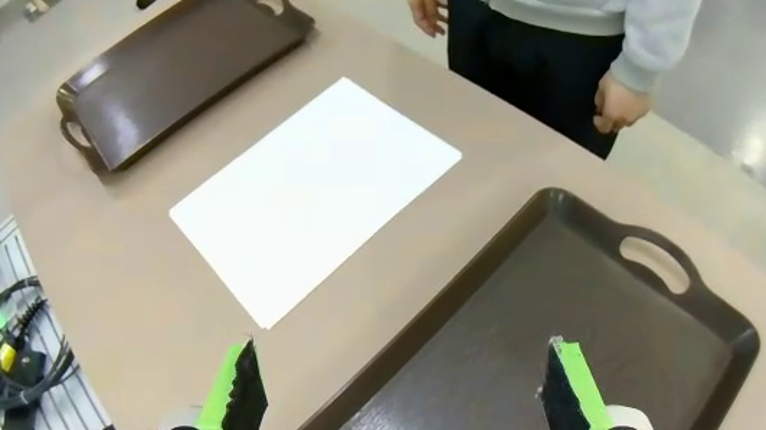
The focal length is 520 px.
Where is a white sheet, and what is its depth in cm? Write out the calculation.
Location: (275, 222)
Opposite edges: (216, 273), (400, 114)
Size in the image = √((400 - 216)² + (273 - 114)²) = 243 px
True size ≈ 29.4 cm
Depth = focal length × true size / size in the image = 520 × 29.4 / 243 = 62.9 cm
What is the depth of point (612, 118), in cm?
74.3
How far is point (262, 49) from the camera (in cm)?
74.8
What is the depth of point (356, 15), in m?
2.218
